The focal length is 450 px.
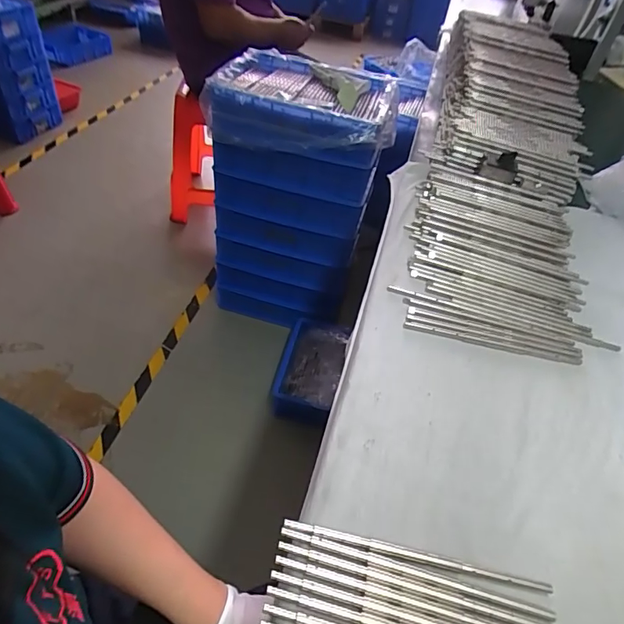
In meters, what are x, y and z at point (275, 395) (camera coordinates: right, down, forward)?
(-0.095, 0.217, 1.159)

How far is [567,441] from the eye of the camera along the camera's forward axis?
448 millimetres

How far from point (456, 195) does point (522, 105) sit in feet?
1.01

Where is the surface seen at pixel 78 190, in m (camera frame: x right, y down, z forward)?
(-1.052, -0.544, 2.007)

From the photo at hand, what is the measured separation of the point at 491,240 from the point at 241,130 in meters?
0.67

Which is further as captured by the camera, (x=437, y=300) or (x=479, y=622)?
(x=437, y=300)

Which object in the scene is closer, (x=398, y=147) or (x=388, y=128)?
(x=388, y=128)

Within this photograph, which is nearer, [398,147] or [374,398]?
[374,398]

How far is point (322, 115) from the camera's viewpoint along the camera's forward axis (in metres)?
1.00

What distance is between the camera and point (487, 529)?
0.38 metres

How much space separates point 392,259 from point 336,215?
561mm

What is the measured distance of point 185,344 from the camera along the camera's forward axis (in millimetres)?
1377

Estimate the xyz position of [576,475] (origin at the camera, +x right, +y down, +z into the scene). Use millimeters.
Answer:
(253, 156, 426)

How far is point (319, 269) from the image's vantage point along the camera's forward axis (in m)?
1.27

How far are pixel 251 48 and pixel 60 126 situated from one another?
1.48 metres

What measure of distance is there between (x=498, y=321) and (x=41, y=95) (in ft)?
7.47

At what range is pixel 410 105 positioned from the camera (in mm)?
1693

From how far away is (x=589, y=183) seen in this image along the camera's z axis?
814mm

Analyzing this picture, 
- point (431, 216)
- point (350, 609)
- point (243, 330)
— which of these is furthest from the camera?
point (243, 330)

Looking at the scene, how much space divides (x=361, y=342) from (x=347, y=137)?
2.069 feet

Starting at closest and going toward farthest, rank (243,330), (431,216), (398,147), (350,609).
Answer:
(350,609) < (431,216) < (243,330) < (398,147)

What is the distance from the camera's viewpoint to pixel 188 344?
1.38m

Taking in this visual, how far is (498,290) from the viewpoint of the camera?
1.929 ft
